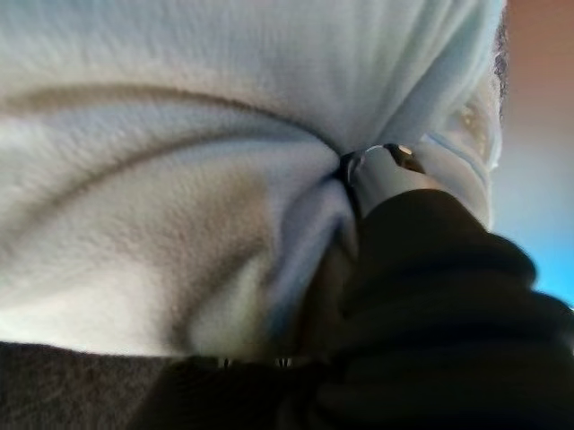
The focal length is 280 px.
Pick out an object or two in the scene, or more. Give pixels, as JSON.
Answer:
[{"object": "cloth", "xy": [180, 134]}]

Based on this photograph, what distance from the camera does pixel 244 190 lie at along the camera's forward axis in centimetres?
6.1

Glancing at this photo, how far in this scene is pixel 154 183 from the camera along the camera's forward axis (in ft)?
0.184
